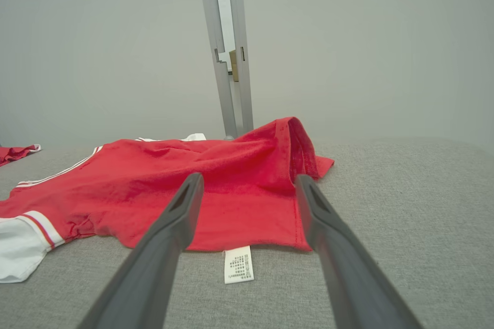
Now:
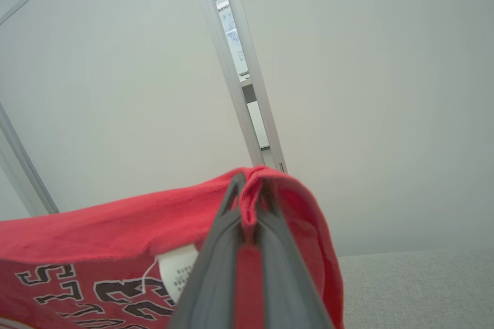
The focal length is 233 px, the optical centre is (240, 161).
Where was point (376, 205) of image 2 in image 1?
[328, 109]
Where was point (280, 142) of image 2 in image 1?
[245, 23]
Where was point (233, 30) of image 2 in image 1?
out of view
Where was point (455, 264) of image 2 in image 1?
[395, 139]
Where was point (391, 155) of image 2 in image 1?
[355, 54]
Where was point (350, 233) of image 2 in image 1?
hidden
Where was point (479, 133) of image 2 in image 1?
[439, 43]
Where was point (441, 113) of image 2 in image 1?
[412, 14]
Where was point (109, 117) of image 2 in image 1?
out of view
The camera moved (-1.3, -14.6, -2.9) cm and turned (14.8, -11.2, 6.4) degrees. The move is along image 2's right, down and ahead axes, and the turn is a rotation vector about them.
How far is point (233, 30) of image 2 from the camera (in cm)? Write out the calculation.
Same point in image 1: out of view, so can't triangulate
Depth ~ 62.3 cm
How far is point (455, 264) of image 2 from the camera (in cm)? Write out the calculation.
Same point in image 1: (395, 139)
Lens distortion: too large to triangulate
Depth ~ 36.9 cm
